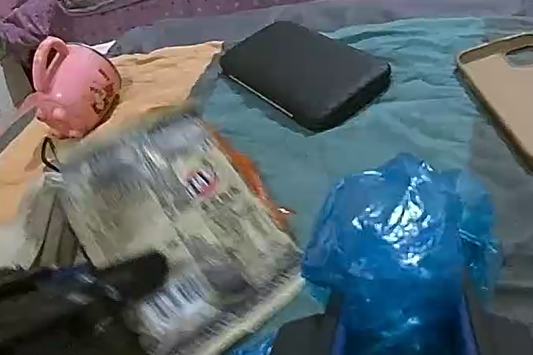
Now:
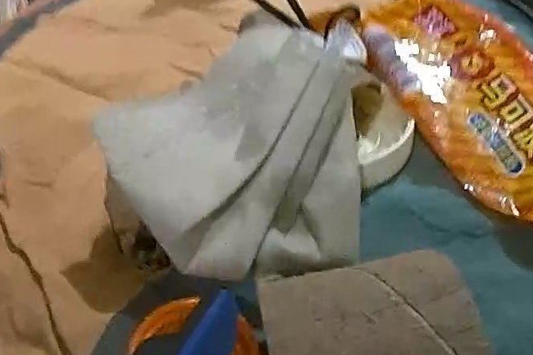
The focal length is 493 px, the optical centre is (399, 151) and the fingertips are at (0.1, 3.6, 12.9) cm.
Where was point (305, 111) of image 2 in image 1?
[52, 234]
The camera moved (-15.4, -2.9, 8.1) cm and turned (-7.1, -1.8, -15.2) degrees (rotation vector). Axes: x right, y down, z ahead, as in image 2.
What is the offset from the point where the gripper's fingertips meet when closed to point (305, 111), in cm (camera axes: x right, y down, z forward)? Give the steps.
In image 1: (52, 234)
Lens distortion: too large to triangulate
Depth ≈ 14.6 cm
Right of the camera = (x - centre x) * depth / focal length = (305 - 399) * 14.6 / 493 = -2.8 cm
Down from the camera = (y - centre y) * depth / focal length = (111 - 151) * 14.6 / 493 = -1.2 cm
Offset = (right, down, depth) - fingertips = (-2.8, -1.2, 14.6) - (0.1, 3.6, 12.9) = (-2.9, -4.8, 1.7) cm
Between the fingers? no
